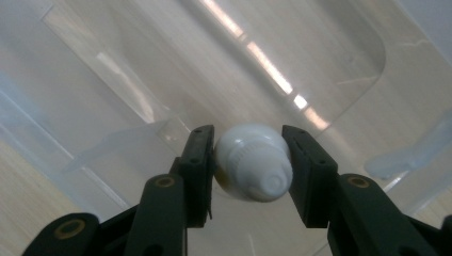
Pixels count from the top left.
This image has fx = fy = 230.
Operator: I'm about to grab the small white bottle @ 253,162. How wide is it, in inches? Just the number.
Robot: 1.1
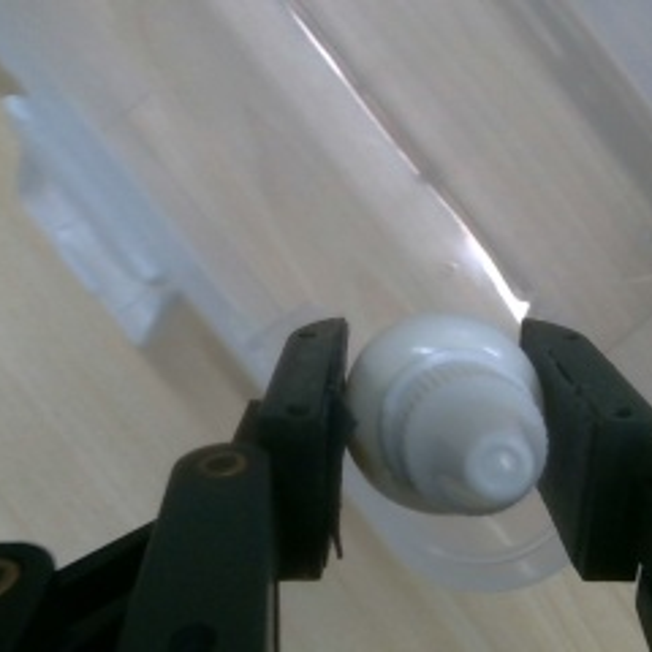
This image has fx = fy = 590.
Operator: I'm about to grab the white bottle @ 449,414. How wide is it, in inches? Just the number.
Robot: 1.1
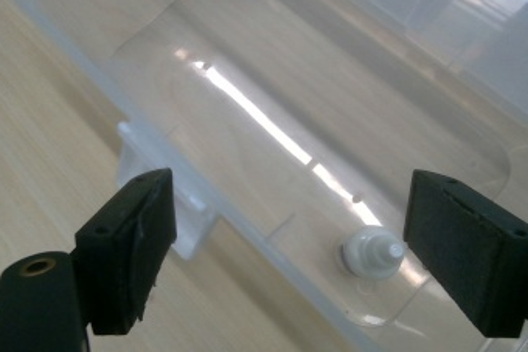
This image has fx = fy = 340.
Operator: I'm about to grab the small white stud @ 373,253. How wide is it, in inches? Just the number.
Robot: 1.7
